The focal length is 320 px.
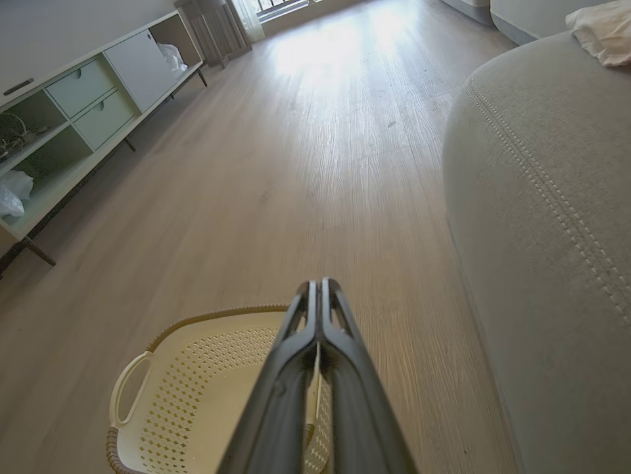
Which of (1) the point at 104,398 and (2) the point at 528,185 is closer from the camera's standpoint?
(2) the point at 528,185

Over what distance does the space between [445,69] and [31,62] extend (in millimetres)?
1867

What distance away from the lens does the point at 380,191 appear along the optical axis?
33.44 inches

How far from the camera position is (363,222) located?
784 millimetres

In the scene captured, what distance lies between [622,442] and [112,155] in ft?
7.441

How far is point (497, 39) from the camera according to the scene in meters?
1.319

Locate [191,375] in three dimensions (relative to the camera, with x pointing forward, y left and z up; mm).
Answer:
(551, 209, -235)

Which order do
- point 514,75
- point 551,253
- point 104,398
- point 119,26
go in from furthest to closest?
point 119,26 > point 104,398 > point 514,75 > point 551,253

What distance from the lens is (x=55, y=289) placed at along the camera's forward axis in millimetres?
1051

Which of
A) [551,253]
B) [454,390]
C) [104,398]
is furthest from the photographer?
[104,398]

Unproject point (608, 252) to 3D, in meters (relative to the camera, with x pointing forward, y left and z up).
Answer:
(0.188, -0.173, -0.009)

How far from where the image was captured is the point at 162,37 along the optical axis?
2.091 m

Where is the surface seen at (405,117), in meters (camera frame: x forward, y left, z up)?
(1.096, -0.305, 0.401)

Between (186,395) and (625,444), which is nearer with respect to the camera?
(625,444)

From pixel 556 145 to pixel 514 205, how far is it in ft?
0.182

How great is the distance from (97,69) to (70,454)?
1519mm

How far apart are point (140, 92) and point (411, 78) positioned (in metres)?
1.320

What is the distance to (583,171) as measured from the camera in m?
0.227

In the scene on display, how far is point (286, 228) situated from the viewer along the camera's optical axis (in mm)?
865

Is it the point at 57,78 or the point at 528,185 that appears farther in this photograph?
the point at 57,78

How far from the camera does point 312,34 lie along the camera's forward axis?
253.2 cm

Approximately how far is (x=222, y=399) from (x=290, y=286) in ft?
0.823

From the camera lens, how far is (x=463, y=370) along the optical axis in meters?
0.481
